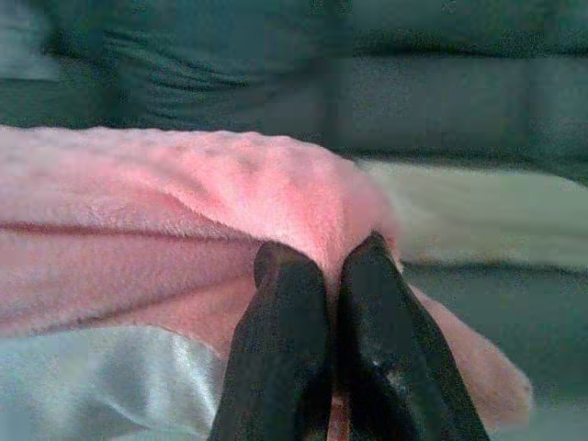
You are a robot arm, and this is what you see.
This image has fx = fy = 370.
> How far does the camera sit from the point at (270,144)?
5.2 in
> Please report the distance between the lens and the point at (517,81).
33.8 in
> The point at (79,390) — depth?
3.6 in
